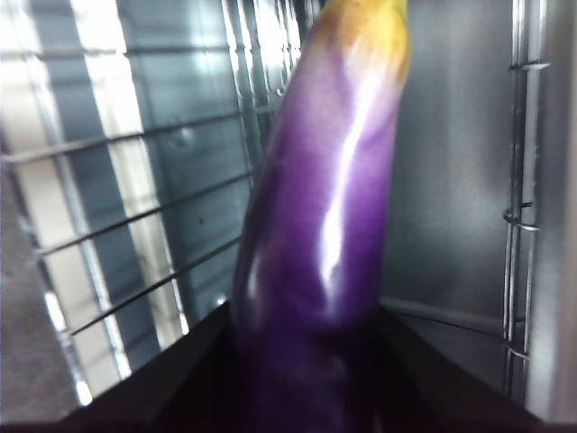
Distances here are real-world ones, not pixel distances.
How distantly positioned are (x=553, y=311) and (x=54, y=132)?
22.8 centimetres

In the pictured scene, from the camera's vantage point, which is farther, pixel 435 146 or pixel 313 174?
pixel 435 146

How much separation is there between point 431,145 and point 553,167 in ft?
0.430

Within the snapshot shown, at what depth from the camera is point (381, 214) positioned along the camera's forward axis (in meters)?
0.092

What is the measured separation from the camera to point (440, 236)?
31.1cm

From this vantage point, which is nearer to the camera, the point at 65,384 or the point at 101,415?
the point at 101,415

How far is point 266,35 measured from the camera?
27.5 centimetres

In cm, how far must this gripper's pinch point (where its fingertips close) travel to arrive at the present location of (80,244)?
11.3

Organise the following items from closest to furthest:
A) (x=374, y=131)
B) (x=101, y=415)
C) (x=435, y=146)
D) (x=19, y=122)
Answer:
(x=101, y=415)
(x=374, y=131)
(x=19, y=122)
(x=435, y=146)

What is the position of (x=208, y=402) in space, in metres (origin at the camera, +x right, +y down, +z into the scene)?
(-0.020, 0.043, 0.093)

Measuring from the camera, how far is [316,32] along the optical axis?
0.297 ft

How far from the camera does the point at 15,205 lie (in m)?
0.156

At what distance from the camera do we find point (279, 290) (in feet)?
0.280

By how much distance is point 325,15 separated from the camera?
0.090m

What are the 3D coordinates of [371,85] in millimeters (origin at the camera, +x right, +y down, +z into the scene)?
(16, -28, 88)

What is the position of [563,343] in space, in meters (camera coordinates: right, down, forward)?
(0.122, 0.058, 0.186)

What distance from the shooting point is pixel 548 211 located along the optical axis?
6.82 inches

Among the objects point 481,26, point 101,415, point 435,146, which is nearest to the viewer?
point 101,415

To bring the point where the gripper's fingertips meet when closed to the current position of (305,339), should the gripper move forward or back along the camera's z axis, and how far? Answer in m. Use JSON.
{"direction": "back", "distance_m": 0.039}

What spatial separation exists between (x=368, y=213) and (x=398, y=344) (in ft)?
0.098

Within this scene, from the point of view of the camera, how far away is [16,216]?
157 mm

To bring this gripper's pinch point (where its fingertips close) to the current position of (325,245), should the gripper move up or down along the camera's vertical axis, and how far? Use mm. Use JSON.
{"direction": "up", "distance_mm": 23}

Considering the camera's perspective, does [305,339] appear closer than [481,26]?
Yes

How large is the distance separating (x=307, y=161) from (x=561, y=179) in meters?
0.132

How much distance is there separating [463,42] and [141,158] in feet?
0.713

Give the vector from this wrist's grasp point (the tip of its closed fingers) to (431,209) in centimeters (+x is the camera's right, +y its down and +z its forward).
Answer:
(10.2, -3.4, 18.5)

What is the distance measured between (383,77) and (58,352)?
17.4 centimetres
